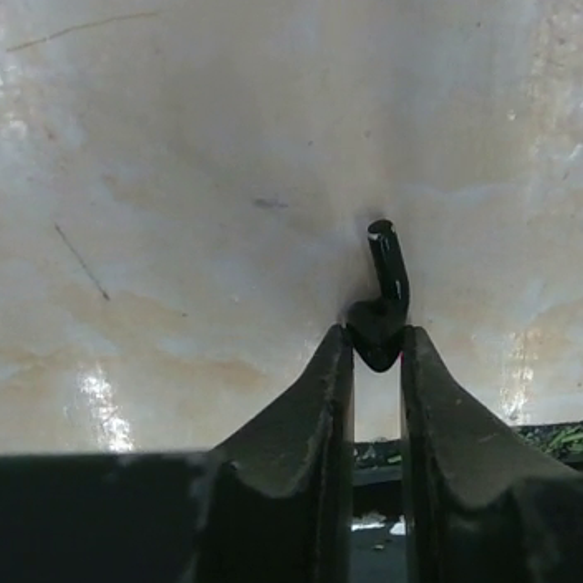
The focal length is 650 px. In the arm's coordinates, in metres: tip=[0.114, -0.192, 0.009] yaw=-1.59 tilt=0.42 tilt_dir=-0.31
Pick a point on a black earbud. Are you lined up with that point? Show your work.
Black earbud: at (381, 297)
Where the gripper would land: (378, 335)
Gap right in the image ≈ 0.001 m
Gap up in the image ≈ 0.011 m
Image right, in the arm's axes = (cos(yaw), sin(yaw)) = (cos(-1.59), sin(-1.59)) = (-0.019, -1.000)
Image up, in the arm's axes = (-sin(yaw), cos(yaw)) = (1.000, -0.019)
Move = gap right × image right + gap up × image up = 0.001 × (-0.019, -1.000) + 0.011 × (1.000, -0.019) = (0.011, -0.001) m
New position = tip + move = (0.114, -0.192) + (0.011, -0.001) = (0.125, -0.193) m
Distance to move = √(0.011² + (-0.001)²) = 0.011 m
Lined up (within 0.02 m)? 0.011 < 0.02, so yes
